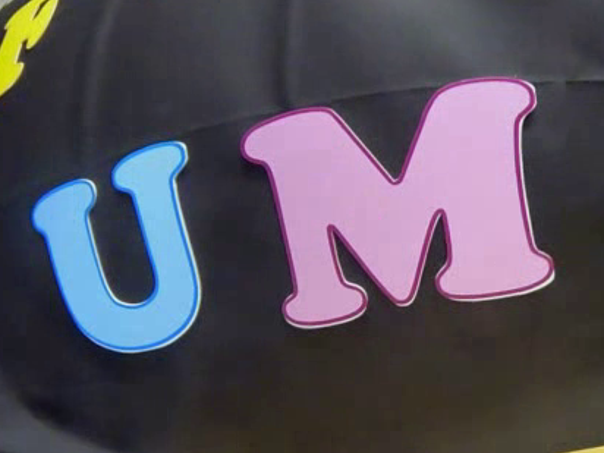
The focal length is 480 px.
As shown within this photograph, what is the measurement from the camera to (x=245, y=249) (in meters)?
0.620

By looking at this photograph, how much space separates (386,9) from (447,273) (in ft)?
1.286

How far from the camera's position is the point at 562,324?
0.539 m

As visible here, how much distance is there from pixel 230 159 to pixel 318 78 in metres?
0.152

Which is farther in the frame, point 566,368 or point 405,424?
point 405,424

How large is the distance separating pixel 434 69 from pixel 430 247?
247mm

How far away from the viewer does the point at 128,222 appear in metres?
0.656

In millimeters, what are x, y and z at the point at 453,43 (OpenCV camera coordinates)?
(156, -259, 523)

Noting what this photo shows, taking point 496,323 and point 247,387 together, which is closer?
point 496,323

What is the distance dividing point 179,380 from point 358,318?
1.066ft

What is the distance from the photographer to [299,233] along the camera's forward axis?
591 mm

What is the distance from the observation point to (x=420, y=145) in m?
0.538

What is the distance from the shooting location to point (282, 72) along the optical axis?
1.891 ft

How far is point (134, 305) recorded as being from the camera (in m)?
0.673

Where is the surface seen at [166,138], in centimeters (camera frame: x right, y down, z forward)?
(-19.6, -13.8, 62.4)

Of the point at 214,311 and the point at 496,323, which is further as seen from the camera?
the point at 214,311

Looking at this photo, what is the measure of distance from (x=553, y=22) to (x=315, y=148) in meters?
0.340

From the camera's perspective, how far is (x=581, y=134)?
0.492m

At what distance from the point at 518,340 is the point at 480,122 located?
0.330m

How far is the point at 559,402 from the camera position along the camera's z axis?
1.830 feet

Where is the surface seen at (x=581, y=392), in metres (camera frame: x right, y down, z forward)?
(0.389, 0.270, 0.546)
